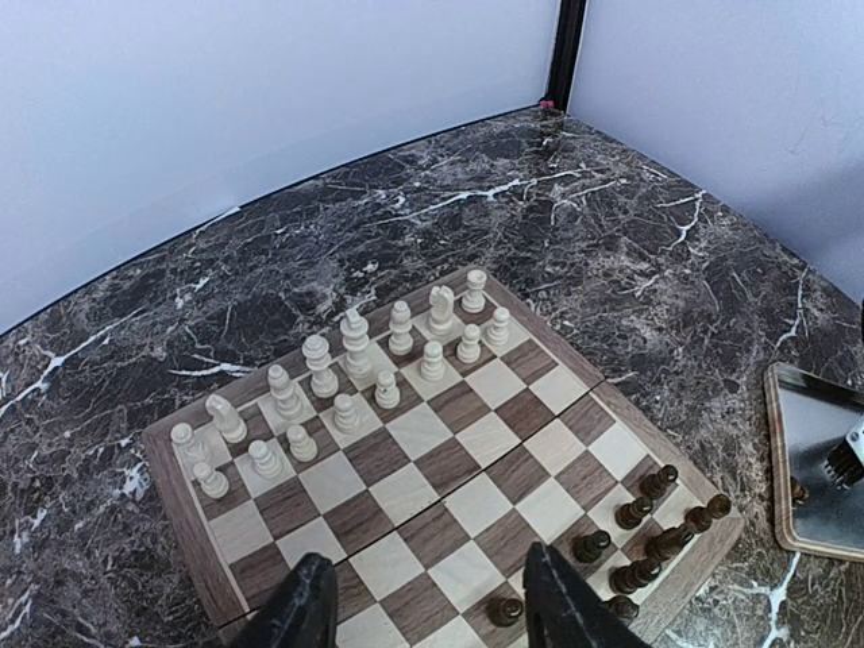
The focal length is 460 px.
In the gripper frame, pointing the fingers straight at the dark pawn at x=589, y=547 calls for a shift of 85 millimeters right and 105 millimeters down.
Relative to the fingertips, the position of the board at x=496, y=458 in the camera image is higher.
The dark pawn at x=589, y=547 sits 159 millimeters from the gripper's fingertips.
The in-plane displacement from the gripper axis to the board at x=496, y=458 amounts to 41 millimeters right and 92 millimeters down.
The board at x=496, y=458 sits 179 millimeters from the gripper's fingertips.
